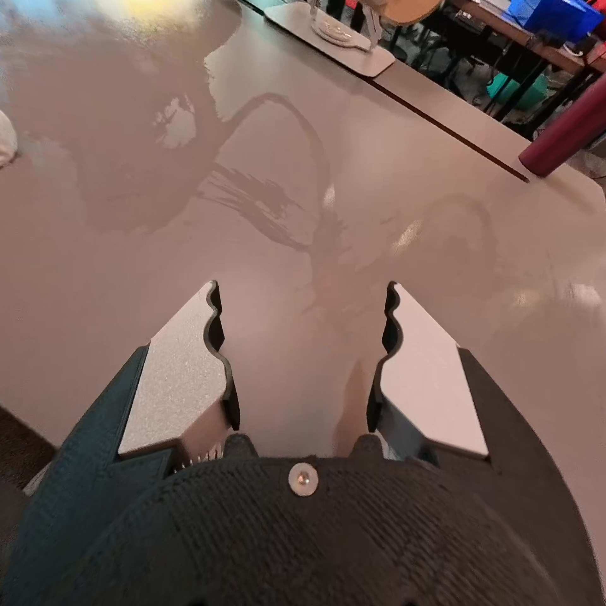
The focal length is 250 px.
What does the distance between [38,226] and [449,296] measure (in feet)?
1.116

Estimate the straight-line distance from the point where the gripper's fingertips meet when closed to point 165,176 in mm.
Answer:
173

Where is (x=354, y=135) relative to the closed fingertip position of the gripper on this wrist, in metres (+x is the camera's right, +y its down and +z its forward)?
(0.069, -0.210, 0.189)

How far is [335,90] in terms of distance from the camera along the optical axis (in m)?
0.387

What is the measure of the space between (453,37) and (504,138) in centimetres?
134.0

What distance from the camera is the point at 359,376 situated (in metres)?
0.189

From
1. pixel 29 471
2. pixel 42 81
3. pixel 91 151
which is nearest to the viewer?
pixel 29 471

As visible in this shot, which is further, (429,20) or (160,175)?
(429,20)

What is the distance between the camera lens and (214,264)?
0.654 ft

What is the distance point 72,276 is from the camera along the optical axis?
0.551ft

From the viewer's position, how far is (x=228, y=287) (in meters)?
0.194

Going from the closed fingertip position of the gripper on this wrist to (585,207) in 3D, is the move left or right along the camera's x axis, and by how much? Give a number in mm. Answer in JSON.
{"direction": "right", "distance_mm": 481}

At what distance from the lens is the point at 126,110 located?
0.823 feet

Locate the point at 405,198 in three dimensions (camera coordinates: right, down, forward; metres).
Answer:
(0.123, -0.126, 0.307)

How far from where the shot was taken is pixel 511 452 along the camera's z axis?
58 mm

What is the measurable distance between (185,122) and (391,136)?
27.6 cm

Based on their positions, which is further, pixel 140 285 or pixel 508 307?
pixel 508 307

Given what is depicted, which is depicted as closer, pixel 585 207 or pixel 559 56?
pixel 585 207

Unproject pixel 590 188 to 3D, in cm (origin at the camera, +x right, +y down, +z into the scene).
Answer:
(53.7, -21.3, 47.5)

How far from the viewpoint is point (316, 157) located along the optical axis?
29.8 centimetres

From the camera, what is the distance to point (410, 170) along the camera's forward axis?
1.112 ft

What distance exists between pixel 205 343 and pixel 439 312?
220mm

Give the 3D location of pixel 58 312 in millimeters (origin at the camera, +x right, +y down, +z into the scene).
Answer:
(-151, 6, 156)

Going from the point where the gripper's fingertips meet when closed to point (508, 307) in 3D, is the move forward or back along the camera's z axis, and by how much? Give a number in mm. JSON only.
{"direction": "forward", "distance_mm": 113}

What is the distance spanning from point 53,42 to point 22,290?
11.94 inches

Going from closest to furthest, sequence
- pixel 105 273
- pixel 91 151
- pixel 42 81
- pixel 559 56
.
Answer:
pixel 105 273
pixel 91 151
pixel 42 81
pixel 559 56

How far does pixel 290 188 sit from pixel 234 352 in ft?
0.589
